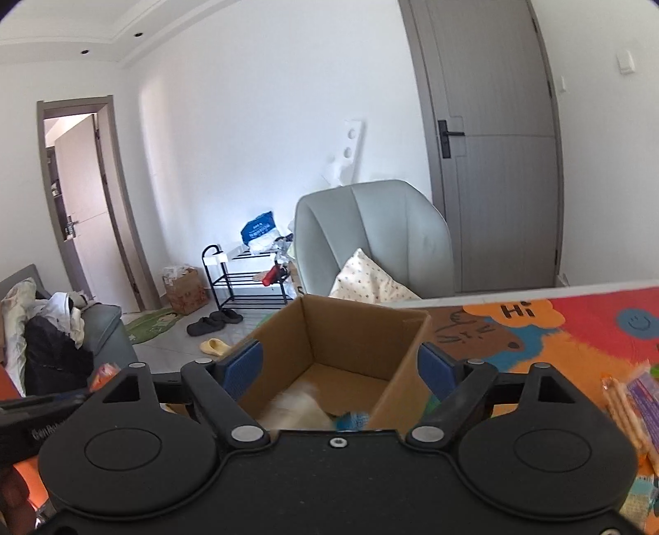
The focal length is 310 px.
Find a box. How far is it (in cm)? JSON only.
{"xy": [355, 352], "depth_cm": 33.2}
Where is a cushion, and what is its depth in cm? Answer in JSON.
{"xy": [362, 281], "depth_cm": 82.1}
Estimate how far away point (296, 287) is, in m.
1.798
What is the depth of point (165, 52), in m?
1.701
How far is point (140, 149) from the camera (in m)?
2.080
